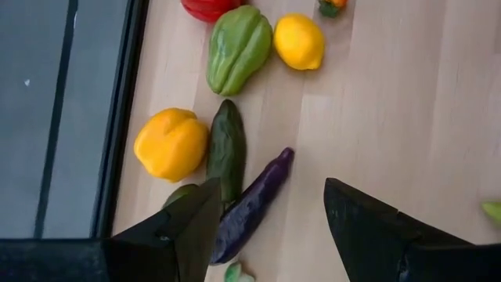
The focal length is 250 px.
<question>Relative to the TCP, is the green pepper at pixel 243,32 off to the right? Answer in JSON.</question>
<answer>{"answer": false}</answer>
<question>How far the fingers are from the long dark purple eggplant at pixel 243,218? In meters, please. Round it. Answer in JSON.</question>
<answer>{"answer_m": 0.18}</answer>
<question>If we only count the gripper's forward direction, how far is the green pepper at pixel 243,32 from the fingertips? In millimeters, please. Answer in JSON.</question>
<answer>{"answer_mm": 202}</answer>
